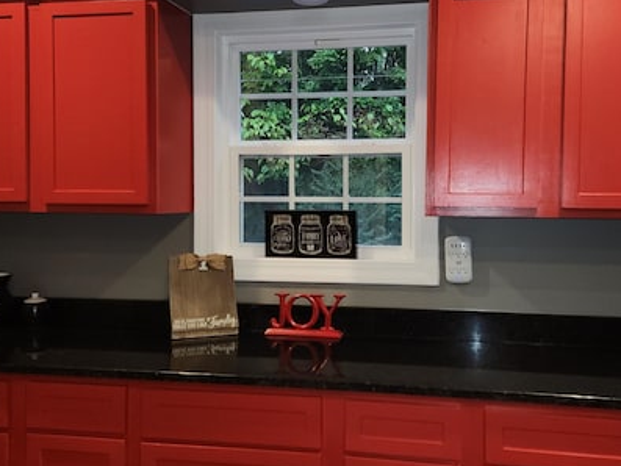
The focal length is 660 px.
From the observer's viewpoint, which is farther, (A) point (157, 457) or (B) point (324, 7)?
(B) point (324, 7)

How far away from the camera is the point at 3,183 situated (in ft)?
7.83

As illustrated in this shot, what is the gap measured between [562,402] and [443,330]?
2.26ft

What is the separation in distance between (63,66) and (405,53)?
1.24 m

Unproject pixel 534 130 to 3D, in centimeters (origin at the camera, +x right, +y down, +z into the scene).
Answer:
(69, -32, 204)

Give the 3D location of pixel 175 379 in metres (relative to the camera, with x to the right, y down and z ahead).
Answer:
(-0.40, 0.43, 1.98)

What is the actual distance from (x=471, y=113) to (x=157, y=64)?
1.09 meters

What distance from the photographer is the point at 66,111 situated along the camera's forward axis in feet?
7.64

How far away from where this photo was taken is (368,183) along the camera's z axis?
2.59 m

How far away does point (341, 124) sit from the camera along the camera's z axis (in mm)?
2610

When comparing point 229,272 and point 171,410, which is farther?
point 229,272

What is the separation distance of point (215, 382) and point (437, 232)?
3.28 ft

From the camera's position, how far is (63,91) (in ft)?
7.64

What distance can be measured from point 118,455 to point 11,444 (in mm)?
353

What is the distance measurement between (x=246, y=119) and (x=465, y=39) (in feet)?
3.20

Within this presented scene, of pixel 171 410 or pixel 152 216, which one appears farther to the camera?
pixel 152 216

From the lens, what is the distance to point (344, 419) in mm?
1905

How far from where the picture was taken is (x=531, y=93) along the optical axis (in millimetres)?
2031

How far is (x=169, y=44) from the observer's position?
2403 millimetres

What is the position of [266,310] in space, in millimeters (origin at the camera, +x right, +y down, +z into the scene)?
(-167, 296, 2555)

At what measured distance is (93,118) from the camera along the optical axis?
2.31 meters
